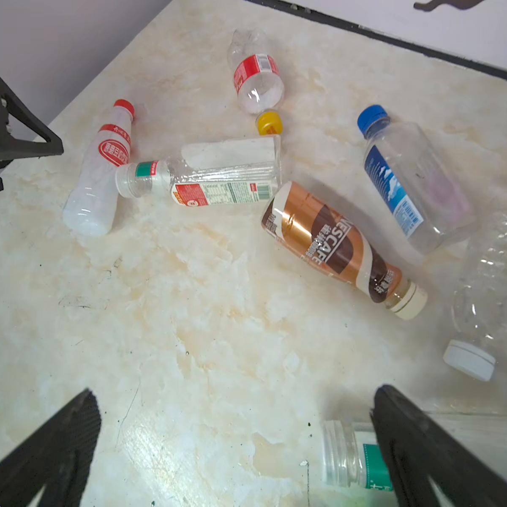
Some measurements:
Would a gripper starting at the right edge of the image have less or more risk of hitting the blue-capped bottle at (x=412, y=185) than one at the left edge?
More
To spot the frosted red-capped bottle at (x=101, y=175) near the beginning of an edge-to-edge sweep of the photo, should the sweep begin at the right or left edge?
Left
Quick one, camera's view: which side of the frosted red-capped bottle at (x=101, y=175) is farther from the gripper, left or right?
Left
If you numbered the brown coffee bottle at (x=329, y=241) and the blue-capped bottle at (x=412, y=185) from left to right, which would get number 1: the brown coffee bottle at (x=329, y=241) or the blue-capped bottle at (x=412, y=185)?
The brown coffee bottle
